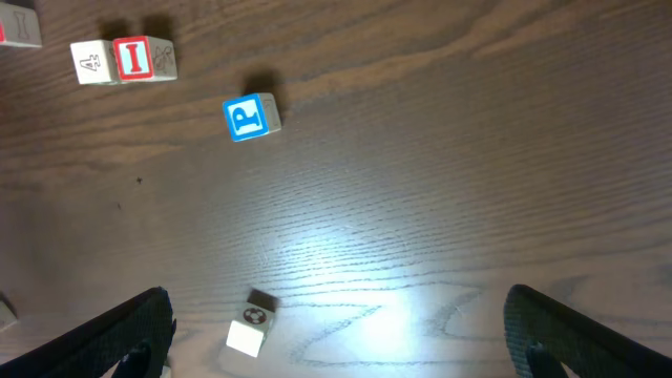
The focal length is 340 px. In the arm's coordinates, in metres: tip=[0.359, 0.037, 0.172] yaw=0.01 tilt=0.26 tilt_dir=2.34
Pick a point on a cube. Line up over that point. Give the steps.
Cube: pixel (250, 110)
Spot straight below the gripper: (376, 177)
Gap right in the picture ~ -0.089 m
Gap up in the picture ~ 0.052 m
Picture right, in the arm's axes = (cos(yaw), sin(yaw)) = (cos(0.01), sin(0.01)) = (1.000, 0.010)
Picture up, in the arm's axes = (-sin(yaw), cos(yaw)) = (-0.010, 1.000)
Move = gap right * picture right + gap up * picture up = -0.089 * (1.000, 0.010) + 0.052 * (-0.010, 1.000) = (-0.090, 0.051) m
Goal = tip + move = (0.359, 0.037) + (-0.090, 0.051) = (0.269, 0.088) m
Length of the move = sqrt((-0.090)**2 + 0.051**2) = 0.103 m
Already lined up (within 0.02 m)? 0.103 >= 0.02, so no
